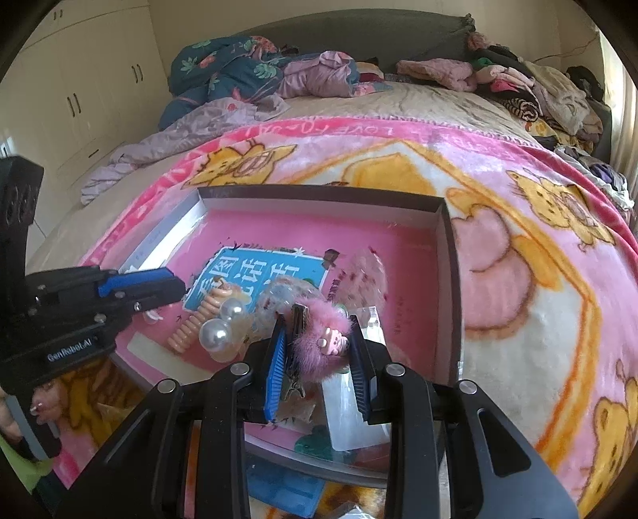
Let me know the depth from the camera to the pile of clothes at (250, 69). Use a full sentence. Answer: By my estimate, the pile of clothes at (250, 69) is 33.0 in from the camera.
